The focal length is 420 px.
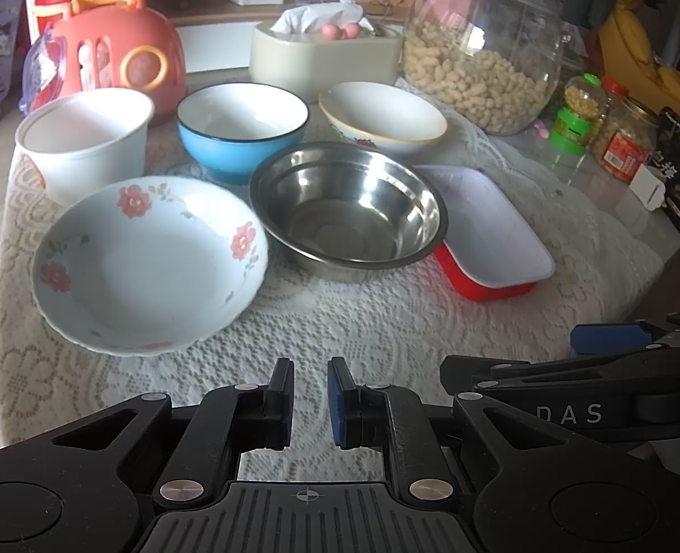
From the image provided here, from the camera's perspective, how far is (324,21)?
503 mm

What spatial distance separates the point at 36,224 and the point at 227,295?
0.694 ft

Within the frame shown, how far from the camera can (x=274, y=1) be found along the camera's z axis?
1.508 meters

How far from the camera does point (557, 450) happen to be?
0.069 meters

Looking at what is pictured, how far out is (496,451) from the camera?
72mm

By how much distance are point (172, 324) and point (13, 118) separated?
143.7cm

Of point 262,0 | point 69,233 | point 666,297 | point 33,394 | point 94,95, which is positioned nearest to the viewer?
point 33,394

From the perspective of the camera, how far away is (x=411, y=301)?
320 millimetres

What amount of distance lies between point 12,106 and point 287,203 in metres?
1.522

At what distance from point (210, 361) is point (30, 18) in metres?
1.446

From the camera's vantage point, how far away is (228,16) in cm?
133.9

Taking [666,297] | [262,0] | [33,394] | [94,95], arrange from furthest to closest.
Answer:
[262,0], [666,297], [94,95], [33,394]

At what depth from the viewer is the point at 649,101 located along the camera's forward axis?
1.097 metres

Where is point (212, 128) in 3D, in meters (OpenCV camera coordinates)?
(-0.133, -0.156, 0.415)

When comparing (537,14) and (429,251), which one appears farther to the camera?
(537,14)

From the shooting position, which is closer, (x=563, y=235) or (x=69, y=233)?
(x=69, y=233)

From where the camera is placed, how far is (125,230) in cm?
31.9

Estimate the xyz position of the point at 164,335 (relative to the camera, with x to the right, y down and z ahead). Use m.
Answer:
(-0.117, 0.041, 0.266)

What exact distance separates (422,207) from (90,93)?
0.354 meters

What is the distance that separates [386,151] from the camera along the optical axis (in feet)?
1.357

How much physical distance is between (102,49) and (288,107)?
21.7cm

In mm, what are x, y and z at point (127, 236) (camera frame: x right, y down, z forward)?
(-174, -33, 318)

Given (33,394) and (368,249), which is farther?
(368,249)
